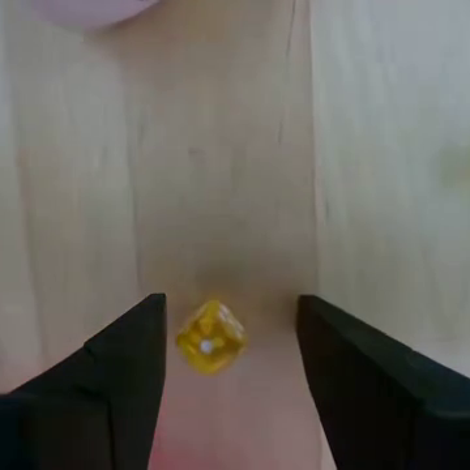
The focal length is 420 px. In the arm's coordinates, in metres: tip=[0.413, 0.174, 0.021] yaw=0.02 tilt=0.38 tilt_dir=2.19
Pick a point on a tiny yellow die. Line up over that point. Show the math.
Tiny yellow die: pixel (210, 336)
Going straight down, the gripper lands at: (230, 313)
Error right in the picture ≈ -0.004 m
Error up in the picture ≈ -0.004 m
Picture right, in the arm's axes = (cos(yaw), sin(yaw)) = (cos(0.02), sin(0.02)) = (1.000, 0.020)
Picture up, in the arm's axes = (-sin(yaw), cos(yaw)) = (-0.020, 1.000)
Move = error right × picture right + error up × picture up = -0.004 × (1.000, 0.020) + (-0.004) × (-0.020, 1.000) = (-0.004, -0.004) m
New position = tip + move = (0.413, 0.174) + (-0.004, -0.004) = (0.409, 0.170) m
Distance to move = √((-0.004)² + (-0.004)²) = 0.006 m
Lined up already (within 0.02 m)? 0.006 < 0.02, so yes
